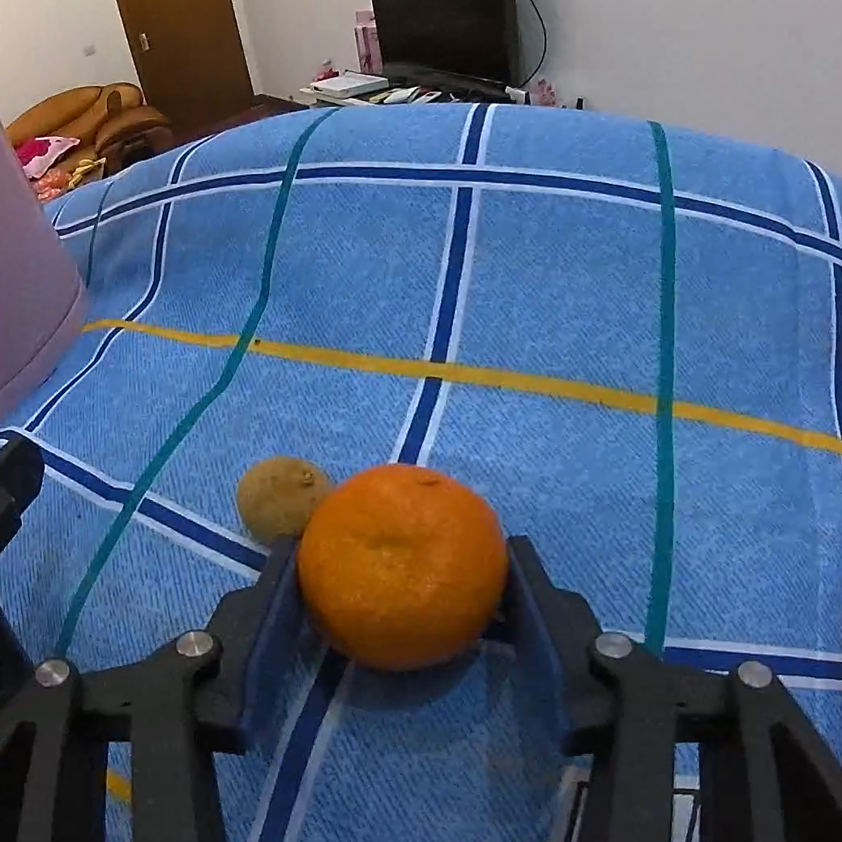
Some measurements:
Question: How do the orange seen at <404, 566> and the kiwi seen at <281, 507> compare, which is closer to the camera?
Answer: Should be the orange.

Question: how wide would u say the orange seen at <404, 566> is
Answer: Roughly 4.4 cm.

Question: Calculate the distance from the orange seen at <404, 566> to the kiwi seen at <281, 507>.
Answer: Best guess: 4.3 cm.

